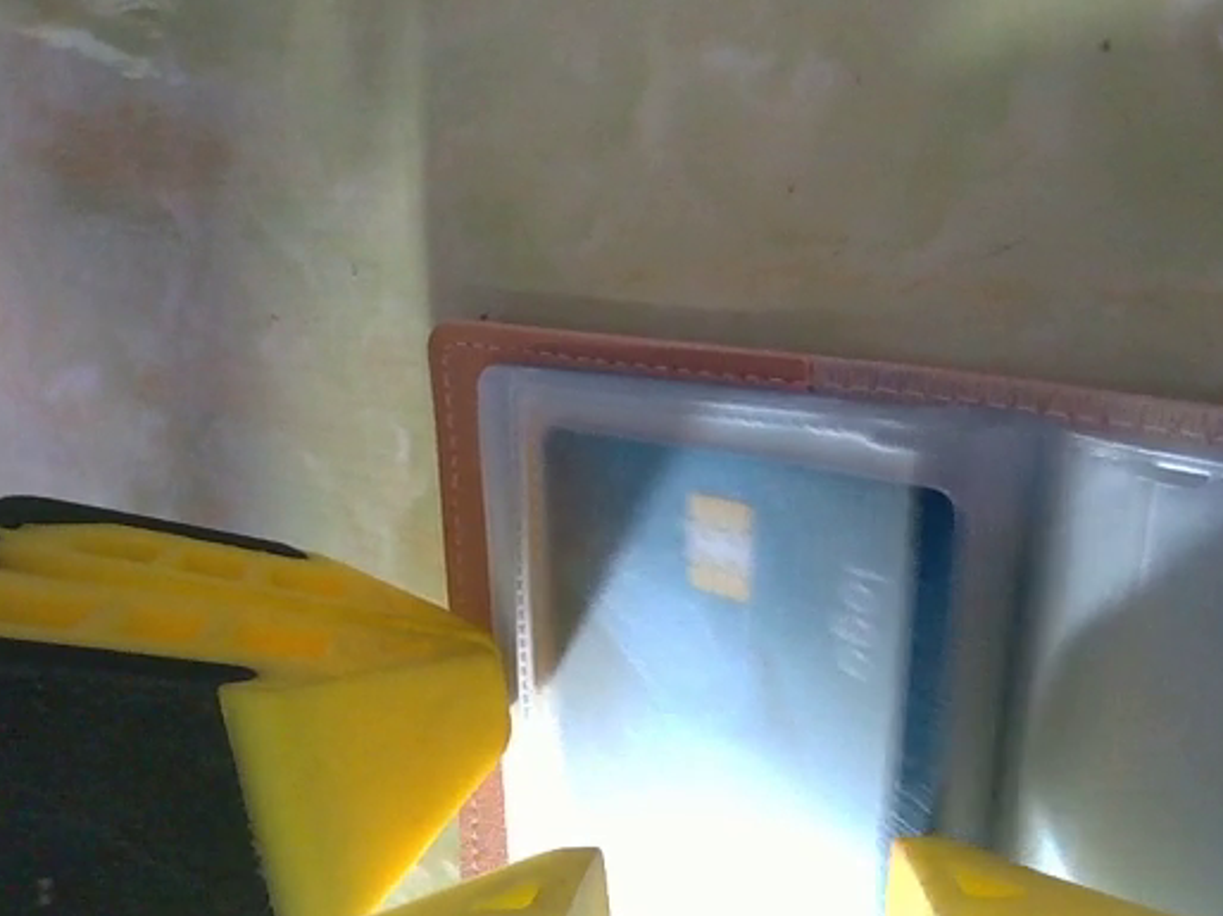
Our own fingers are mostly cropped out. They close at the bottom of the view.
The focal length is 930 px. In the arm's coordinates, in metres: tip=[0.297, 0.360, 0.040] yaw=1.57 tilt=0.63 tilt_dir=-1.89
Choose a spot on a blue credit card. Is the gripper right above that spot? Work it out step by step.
Blue credit card: pixel (741, 607)
Spot straight below the gripper: (814, 824)
Error right in the image ≈ -0.009 m
Error up in the image ≈ 0.024 m
Image right, in the arm's axes = (cos(yaw), sin(yaw)) = (cos(1.57), sin(1.57)) = (0.001, 1.000)
Image up, in the arm's axes = (-sin(yaw), cos(yaw)) = (-1.000, 0.001)
Move = error right × image right + error up × image up = -0.009 × (0.001, 1.000) + 0.024 × (-1.000, 0.001) = (-0.024, -0.009) m
New position = tip + move = (0.297, 0.360) + (-0.024, -0.009) = (0.273, 0.351) m
Distance to move = √((-0.024)² + (-0.009)²) = 0.026 m
Lined up (within 0.02 m)? 0.026 ≥ 0.02, so no
